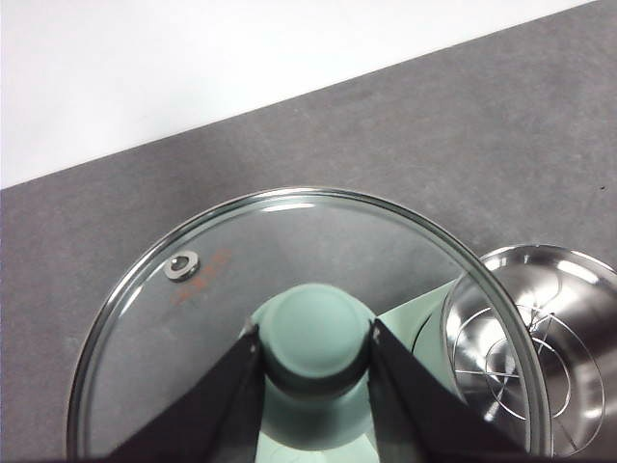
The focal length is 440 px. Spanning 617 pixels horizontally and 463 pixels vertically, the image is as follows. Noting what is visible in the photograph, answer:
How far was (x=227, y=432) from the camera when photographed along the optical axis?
75mm

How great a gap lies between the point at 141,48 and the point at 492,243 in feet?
1.325

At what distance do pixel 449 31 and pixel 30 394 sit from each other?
0.643 meters

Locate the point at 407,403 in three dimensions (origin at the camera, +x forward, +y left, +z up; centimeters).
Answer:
(7.9, -1.6, -3.1)

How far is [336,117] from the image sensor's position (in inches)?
21.69

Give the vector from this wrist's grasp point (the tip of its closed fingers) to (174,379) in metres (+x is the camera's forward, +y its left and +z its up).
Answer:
(0.034, 0.051, -0.023)

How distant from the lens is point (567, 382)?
339mm

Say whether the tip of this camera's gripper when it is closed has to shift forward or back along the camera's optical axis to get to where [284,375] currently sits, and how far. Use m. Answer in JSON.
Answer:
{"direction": "back", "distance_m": 0.019}

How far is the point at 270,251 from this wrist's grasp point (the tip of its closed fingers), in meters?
0.065

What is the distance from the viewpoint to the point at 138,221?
0.464 meters

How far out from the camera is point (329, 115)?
552 millimetres

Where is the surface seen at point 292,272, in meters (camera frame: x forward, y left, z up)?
(0.184, 0.010, -0.017)

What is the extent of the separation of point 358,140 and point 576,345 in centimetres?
31.6

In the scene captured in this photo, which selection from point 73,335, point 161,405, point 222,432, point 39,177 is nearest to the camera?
point 222,432

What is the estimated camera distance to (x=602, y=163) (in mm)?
537

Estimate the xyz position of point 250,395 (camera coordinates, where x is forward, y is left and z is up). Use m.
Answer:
(0.089, 0.013, -0.033)

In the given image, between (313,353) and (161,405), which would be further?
(161,405)

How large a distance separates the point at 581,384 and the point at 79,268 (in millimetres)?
453

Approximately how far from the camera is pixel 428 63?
612 millimetres

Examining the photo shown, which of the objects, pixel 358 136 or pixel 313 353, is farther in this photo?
pixel 358 136

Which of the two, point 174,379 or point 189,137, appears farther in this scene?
point 189,137

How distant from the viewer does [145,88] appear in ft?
1.491

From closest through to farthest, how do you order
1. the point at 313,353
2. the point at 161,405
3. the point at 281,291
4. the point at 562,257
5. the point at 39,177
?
the point at 313,353 < the point at 161,405 < the point at 281,291 < the point at 562,257 < the point at 39,177

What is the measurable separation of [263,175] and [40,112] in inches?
8.81

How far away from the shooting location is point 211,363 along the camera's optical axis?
6.47 inches

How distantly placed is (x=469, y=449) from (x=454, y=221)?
437mm

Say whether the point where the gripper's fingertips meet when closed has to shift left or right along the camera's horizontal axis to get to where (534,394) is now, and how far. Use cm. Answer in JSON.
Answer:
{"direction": "right", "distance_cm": 7.4}
